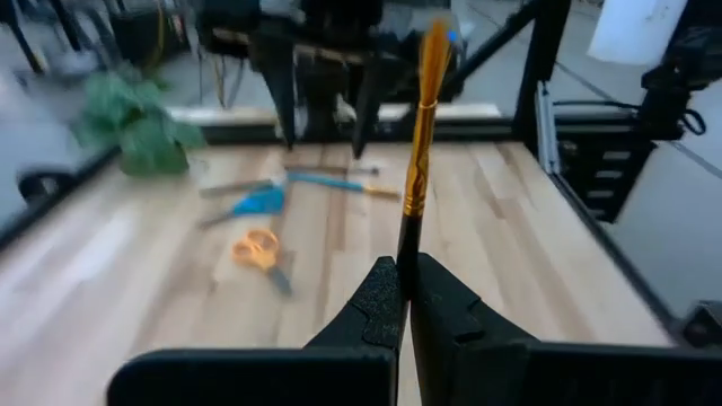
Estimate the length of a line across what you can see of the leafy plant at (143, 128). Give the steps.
Physical size ≈ 17.0 cm
Edge pixels: (85, 92), (185, 155)
Size in the image = √((185 − 85)² + (155 − 92)²) = 118 px
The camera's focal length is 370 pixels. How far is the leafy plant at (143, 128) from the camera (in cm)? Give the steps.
Distance = focal length × physical size / size in the image = 370 × 17.0 / 118 = 53.3 cm
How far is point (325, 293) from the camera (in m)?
0.381
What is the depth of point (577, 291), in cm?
37.5
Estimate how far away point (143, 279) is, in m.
0.403
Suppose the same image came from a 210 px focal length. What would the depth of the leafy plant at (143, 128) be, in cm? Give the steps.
Distance = focal length × physical size / size in the image = 210 × 17.0 / 118 = 30.3 cm
